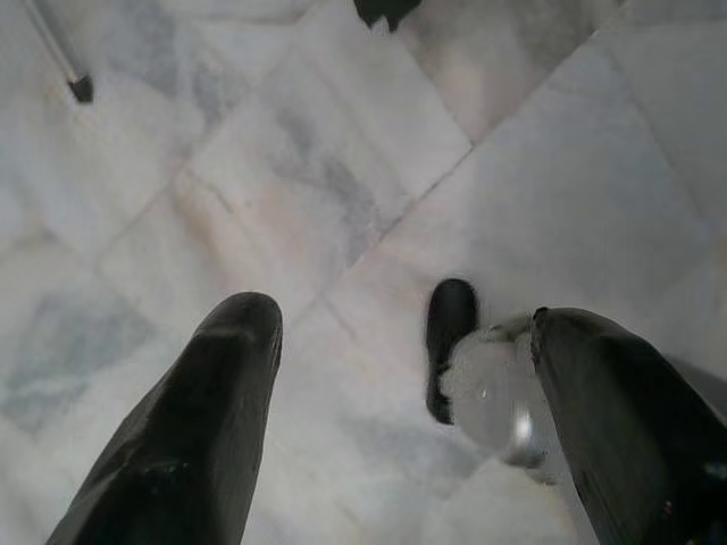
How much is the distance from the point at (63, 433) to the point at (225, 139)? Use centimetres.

49.3

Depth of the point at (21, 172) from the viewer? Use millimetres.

665

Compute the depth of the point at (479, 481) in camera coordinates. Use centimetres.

64.3

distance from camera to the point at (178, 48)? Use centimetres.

66.0

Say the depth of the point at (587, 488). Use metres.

0.076

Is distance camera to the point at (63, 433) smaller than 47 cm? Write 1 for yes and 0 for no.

0

